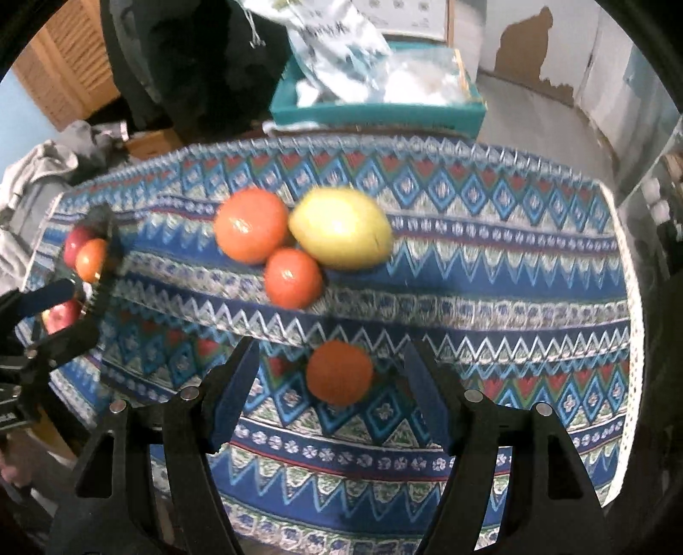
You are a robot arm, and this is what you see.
Quick one: depth of the spot at pixel (255,390)? (Unit: inches)
Answer: 7.9
What's the camera depth reading for the spot at pixel (187,230)? (Unit: inches)
Answer: 10.1
Given the spot at pixel (404,100) and the spot at pixel (452,355), return the one closer to the camera.
Answer: spot at pixel (452,355)
Give an estimate of the distance between the spot at pixel (415,412) and the spot at pixel (255,390). (Unit: inches)
Answer: 5.1
